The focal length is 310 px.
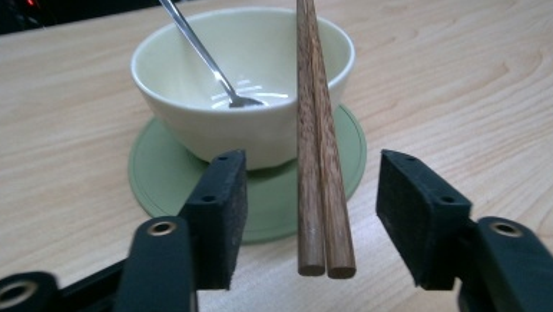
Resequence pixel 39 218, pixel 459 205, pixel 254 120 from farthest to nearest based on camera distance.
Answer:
1. pixel 39 218
2. pixel 254 120
3. pixel 459 205

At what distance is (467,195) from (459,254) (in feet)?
0.44

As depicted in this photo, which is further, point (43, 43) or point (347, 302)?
point (43, 43)

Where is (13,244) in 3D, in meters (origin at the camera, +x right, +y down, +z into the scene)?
(-0.141, 0.047, 0.169)

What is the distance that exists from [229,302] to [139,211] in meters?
0.08

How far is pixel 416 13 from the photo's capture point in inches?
15.13

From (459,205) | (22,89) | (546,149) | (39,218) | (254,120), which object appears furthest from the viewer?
(22,89)

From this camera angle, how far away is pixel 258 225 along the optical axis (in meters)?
0.17

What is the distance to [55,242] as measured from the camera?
16.8 centimetres

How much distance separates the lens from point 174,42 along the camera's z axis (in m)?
0.20

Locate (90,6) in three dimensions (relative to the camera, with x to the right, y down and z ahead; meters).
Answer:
(-0.841, -0.679, 1.420)

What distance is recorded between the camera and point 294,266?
0.506ft

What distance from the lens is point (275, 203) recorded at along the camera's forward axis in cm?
17.7

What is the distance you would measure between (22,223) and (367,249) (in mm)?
192

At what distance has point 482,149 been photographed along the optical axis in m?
0.21

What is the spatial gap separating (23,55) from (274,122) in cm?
34.0

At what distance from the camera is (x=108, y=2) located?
4.665 ft

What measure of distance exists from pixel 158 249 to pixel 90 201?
155 millimetres

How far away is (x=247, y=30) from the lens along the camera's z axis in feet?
0.72

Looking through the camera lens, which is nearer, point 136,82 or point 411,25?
point 136,82

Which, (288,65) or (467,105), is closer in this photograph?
(288,65)

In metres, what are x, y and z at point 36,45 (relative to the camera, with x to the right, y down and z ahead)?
(-0.265, -0.123, 0.347)

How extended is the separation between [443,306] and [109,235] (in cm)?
17.2
